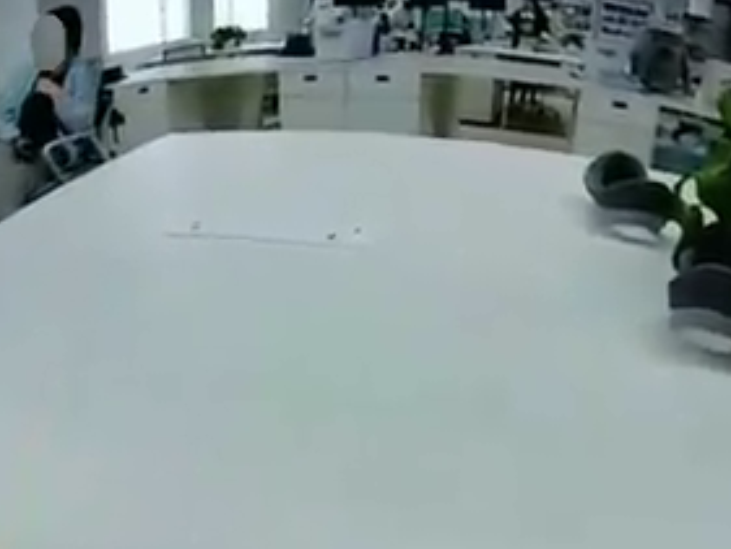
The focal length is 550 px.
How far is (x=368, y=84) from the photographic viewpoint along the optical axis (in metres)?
2.33

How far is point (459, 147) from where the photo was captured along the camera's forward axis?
1074 mm

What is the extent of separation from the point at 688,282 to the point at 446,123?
2.47 meters

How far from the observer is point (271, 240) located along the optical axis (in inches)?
26.50

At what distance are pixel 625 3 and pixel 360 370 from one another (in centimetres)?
466.6

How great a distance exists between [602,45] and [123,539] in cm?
283.4

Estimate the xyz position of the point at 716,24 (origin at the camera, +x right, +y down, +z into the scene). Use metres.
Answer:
(2.695, -2.252, 3.532)

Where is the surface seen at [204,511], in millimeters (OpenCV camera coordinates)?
(-106, 142, 312)

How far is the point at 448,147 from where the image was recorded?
1.07 m

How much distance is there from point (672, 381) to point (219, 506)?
373mm

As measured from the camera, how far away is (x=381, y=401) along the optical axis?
399 millimetres

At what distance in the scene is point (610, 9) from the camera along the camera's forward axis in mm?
3918

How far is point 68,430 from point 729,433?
52.6 centimetres

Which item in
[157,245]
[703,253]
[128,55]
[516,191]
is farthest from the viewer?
[128,55]

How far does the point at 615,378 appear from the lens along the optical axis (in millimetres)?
415

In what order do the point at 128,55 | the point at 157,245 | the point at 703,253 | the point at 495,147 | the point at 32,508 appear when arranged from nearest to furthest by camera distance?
the point at 32,508
the point at 703,253
the point at 157,245
the point at 495,147
the point at 128,55

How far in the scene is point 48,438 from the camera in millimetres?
374

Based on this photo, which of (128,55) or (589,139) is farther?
(128,55)

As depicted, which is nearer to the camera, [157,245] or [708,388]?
[708,388]

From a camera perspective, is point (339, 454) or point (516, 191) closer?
point (339, 454)

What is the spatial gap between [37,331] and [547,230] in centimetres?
62.4

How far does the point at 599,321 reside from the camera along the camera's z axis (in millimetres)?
496

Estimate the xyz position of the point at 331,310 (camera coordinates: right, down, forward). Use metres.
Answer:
(-0.032, 0.034, 0.518)
